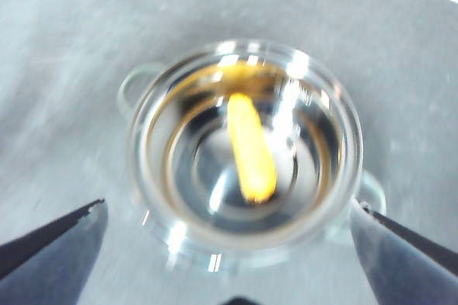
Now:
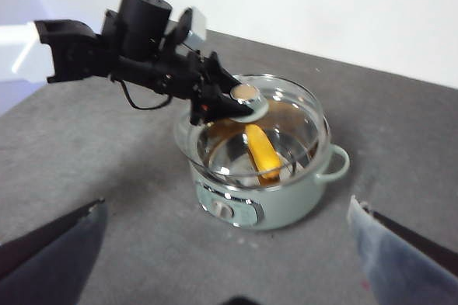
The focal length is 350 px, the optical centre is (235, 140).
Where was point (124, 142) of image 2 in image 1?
[51, 84]
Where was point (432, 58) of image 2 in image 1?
out of view
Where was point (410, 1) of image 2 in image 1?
out of view
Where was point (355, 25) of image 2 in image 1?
out of view
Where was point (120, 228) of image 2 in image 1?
hidden
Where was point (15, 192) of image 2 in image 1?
out of view
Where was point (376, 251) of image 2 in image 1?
on the gripper
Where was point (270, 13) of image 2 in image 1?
out of view
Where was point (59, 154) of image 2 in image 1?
out of view
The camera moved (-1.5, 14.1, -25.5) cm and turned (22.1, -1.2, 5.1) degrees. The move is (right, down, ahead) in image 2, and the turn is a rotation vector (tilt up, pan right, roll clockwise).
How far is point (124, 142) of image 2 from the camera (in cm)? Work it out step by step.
Same point in image 1: (51, 84)
Lens distortion: small
Without the rotation = (51, 84) rotated by (-22.1, 1.2, -5.1) degrees = (58, 237)
Shift in y = 237 - 142 = 95 px
Pixels from centre = 237 - 140 = 97 px
Depth = (focal length * move down - pixels from centre * move ahead) / shift = (350 * 14.1 - 97 * (-25.5)) / 95 = (4935 - (-2473.5)) / 95 = 7408.5 / 95 = 78.0 cm
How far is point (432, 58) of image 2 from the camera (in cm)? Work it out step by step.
Same point in image 1: out of view, so can't triangulate
Estimated depth ≈ 77.3 cm
